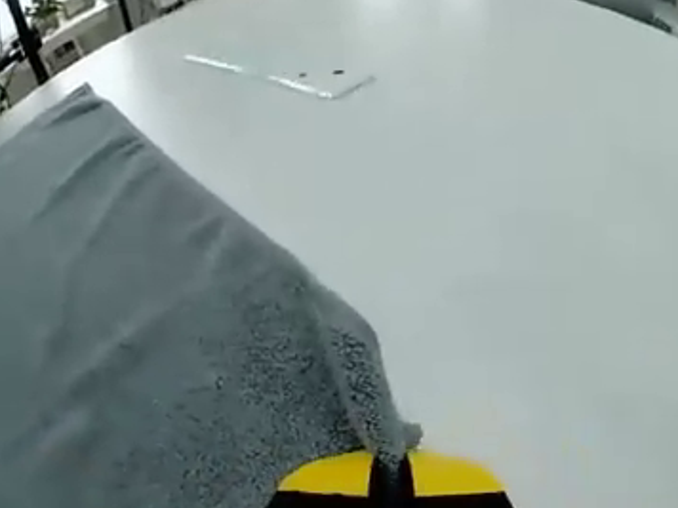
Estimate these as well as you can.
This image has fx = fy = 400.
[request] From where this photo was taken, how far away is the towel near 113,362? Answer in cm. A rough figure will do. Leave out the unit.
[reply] 17
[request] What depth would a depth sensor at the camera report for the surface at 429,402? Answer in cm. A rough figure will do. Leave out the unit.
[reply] 14
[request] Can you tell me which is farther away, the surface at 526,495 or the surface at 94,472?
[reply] surface at 94,472
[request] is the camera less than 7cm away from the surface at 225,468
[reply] no
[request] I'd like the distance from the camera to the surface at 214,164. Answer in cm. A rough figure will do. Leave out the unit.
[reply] 27
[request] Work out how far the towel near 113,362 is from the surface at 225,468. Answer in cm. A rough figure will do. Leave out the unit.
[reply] 8
